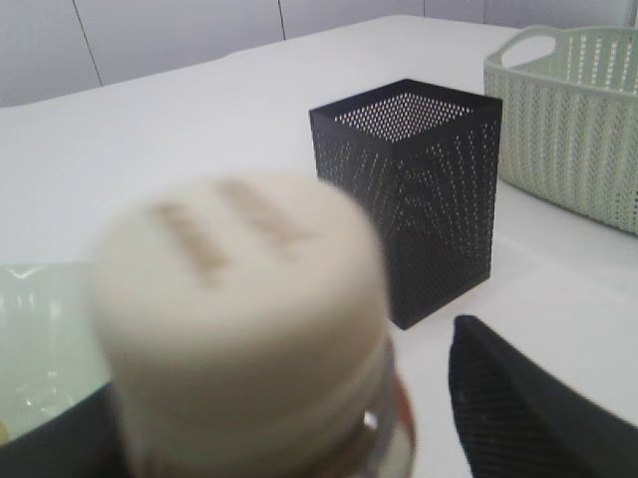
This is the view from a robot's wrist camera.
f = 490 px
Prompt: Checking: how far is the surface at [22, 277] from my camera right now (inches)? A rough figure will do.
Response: Somewhere near 11 inches.

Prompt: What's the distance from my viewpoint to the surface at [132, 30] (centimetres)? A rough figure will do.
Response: The depth is 84 centimetres.

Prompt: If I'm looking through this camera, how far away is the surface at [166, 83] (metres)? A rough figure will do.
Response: About 0.76 metres from the camera.

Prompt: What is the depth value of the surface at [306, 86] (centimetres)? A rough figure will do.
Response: Estimated at 67 centimetres.

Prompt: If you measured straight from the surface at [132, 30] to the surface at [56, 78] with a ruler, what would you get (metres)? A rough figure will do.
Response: My estimate is 0.15 metres.

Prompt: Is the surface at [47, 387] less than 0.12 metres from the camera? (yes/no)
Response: no

